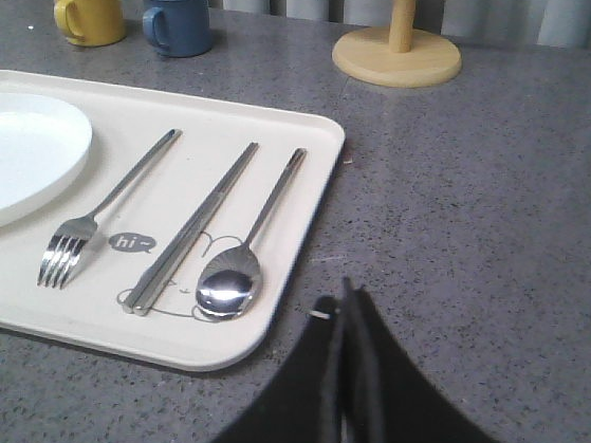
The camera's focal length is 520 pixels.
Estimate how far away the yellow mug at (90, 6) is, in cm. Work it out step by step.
Real size ~ 7.1 cm
Edges: (53, 12), (119, 3)
Size in the image = sqrt((119 - 53)**2 + (12 - 3)**2) = 67 px
Distance from the camera = focal length * real size / size in the image = 520 * 7.1 / 67 = 55.1 cm
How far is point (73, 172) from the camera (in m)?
0.39
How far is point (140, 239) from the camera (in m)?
0.35
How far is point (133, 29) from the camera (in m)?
0.64
